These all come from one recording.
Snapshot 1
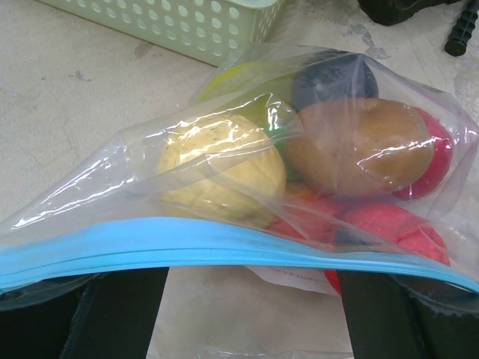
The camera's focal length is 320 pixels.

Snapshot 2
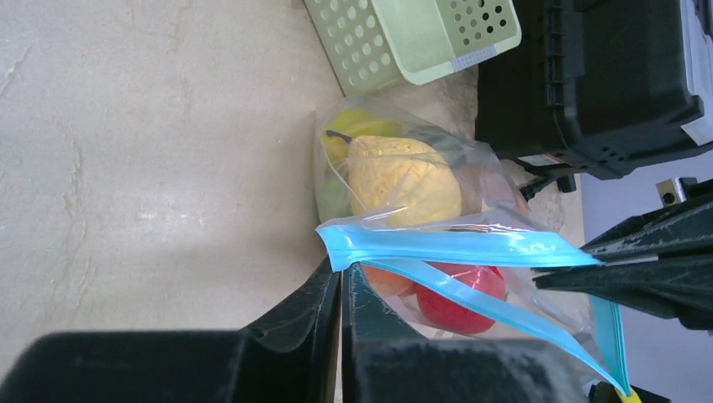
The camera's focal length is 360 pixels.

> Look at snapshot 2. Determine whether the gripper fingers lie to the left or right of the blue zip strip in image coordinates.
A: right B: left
B
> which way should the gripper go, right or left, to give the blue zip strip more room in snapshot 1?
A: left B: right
B
